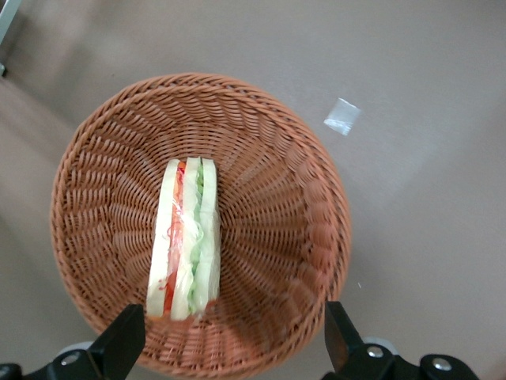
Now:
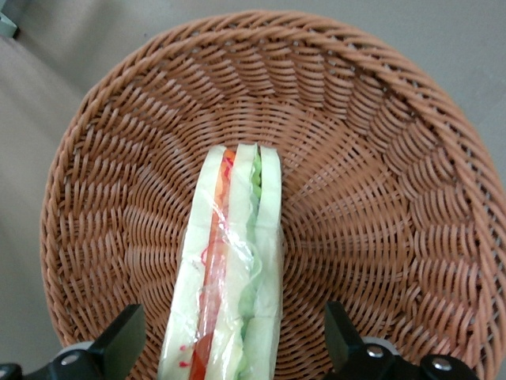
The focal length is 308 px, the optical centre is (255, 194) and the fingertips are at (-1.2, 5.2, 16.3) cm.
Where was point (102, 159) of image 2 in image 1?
[91, 172]
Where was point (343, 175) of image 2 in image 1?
[259, 173]
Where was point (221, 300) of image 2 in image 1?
[180, 254]
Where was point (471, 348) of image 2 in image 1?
[329, 272]
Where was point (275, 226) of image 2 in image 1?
[212, 210]
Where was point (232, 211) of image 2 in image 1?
[184, 203]
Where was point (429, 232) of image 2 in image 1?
[312, 207]
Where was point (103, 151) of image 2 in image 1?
[92, 166]
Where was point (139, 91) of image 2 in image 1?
[115, 124]
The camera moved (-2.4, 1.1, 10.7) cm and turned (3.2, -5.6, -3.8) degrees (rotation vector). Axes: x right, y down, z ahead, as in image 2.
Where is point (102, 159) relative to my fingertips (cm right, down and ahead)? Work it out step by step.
Match in image 1: (91, 172)
Lens distortion: small
Corrected for the turn = (91, 172) rotated by (-3.2, 5.6, 3.8) degrees = (129, 181)
Shift in x = 129 − 102 = 27 px
Pixels from centre = 129 − 255 = -126 px
Depth = (focal length × move right − pixels from centre × move ahead) ÷ shift = (308 × (-2.4) − (-126) × 10.7) ÷ 27 = (-739.2 − (-1348.2)) ÷ 27 = 609 ÷ 27 = 22.6 cm
Right of the camera = (x − centre x) × depth ÷ focal length = (102 − 255) × 22.6 ÷ 308 = -11.2 cm
Down from the camera = (y − centre y) × depth ÷ focal length = (159 − 194) × 22.6 ÷ 308 = -2.6 cm
Offset = (right, down, depth) − fingertips = (-11.2, -2.6, 22.6) − (-1.2, 5.2, 16.3) = (-10.0, -7.8, 6.3) cm
Between the fingers? no
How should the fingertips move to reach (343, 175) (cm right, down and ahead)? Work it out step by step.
Match in image 1: (259, 173)
Lens distortion: small
Corrected for the turn = (259, 173) rotated by (-3.2, 5.6, 3.8) degrees = (290, 191)
Shift in x = 290 − 343 = -53 px
Pixels from centre = 290 − 255 = 35 px
Depth = (focal length × move right − pixels from centre × move ahead) ÷ shift = (308 × (-2.4) − 35 × 10.7) ÷ (-53) = (-739.2 − 374.5) ÷ (-53) = -1113.7 ÷ (-53) = 21.0 cm
Right of the camera = (x − centre x) × depth ÷ focal length = (343 − 255) × 21.0 ÷ 308 = 6.0 cm
Down from the camera = (y − centre y) × depth ÷ focal length = (175 − 194) × 21.0 ÷ 308 = -1.3 cm
Offset = (right, down, depth) − fingertips = (6.0, -1.3, 21.0) − (-1.2, 5.2, 16.3) = (7.2, -6.5, 4.7) cm
Between the fingers? no
